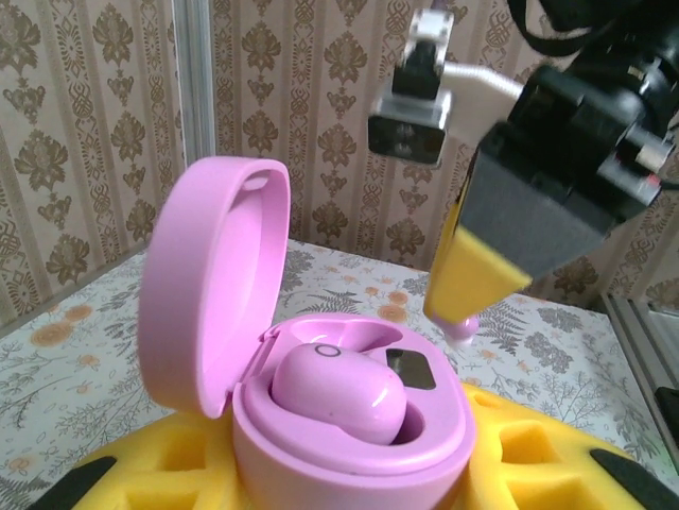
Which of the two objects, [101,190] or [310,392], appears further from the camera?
[101,190]

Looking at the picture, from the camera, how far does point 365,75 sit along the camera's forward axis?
0.63m

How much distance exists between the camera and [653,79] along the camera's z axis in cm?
18.2

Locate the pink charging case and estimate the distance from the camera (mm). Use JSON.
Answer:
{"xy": [350, 436], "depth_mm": 60}

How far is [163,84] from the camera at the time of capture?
654mm

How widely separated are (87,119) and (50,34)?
0.10 metres

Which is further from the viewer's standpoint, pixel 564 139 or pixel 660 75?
pixel 660 75

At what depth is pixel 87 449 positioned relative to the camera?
1.151 feet

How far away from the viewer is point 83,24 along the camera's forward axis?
0.50 metres

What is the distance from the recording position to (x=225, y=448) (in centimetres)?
6.5

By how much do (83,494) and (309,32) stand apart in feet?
2.23

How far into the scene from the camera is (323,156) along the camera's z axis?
0.71 metres

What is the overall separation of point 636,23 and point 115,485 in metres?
0.26

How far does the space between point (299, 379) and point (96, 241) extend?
2.103 ft

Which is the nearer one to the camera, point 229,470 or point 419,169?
point 229,470

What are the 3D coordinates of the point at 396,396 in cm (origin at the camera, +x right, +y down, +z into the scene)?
(0.8, 2.2, 6.5)

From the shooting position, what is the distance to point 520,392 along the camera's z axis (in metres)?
0.46

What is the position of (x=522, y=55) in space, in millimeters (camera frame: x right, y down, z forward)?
(244, -271, 556)
